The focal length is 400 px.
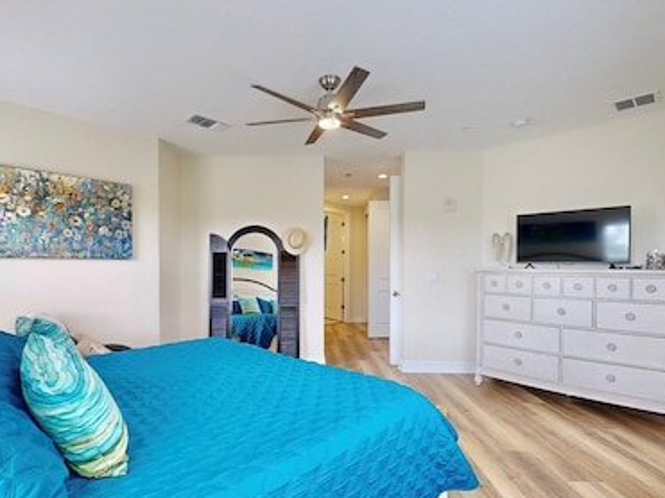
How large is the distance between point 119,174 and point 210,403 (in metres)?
2.80

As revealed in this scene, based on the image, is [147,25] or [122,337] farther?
[122,337]

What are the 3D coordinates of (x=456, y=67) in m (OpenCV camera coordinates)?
(0.76, -1.14, 2.65)

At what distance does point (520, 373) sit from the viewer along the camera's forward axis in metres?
3.69

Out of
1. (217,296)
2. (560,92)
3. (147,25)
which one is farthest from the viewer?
(217,296)

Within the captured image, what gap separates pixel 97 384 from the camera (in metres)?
1.10

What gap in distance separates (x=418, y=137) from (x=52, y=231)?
3381 millimetres

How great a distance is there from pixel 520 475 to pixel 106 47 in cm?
343

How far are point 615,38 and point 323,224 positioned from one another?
292 centimetres

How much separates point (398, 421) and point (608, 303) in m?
2.59

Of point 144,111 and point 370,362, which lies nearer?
point 144,111

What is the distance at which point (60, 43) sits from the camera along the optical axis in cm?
223

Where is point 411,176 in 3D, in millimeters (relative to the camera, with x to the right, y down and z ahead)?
(842, -789, 4542)

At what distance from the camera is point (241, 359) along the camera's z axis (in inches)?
86.1

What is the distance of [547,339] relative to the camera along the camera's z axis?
3.55 meters

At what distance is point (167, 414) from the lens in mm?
1418

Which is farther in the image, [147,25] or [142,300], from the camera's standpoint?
[142,300]

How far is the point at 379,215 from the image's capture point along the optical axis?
21.7 ft

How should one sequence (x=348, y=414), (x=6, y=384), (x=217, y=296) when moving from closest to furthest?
1. (x=6, y=384)
2. (x=348, y=414)
3. (x=217, y=296)

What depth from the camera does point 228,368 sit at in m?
2.01

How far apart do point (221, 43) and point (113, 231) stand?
2038mm

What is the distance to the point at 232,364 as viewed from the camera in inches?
81.8

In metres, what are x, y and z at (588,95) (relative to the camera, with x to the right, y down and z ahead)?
(1.86, -1.11, 3.14)
